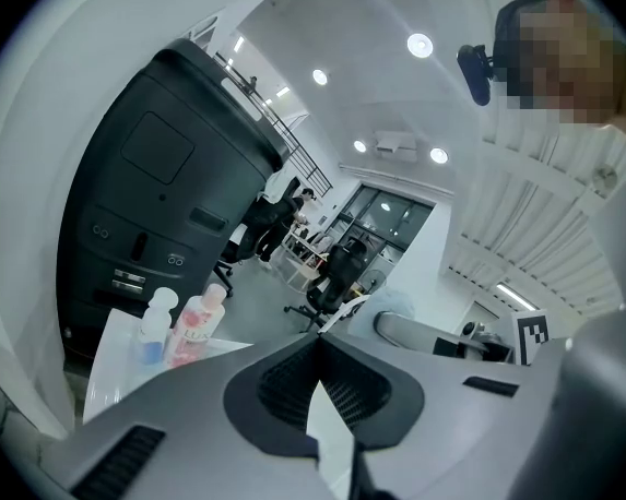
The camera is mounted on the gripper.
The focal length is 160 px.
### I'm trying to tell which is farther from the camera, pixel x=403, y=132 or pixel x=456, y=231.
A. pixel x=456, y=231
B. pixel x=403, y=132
B. pixel x=403, y=132

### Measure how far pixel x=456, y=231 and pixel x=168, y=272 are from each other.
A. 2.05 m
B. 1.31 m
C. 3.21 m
C. 3.21 m

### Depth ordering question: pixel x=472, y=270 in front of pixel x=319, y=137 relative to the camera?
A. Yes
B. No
A. Yes

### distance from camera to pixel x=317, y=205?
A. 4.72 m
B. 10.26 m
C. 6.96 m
C. 6.96 m

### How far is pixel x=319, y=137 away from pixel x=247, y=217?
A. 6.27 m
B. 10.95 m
A. 6.27 m

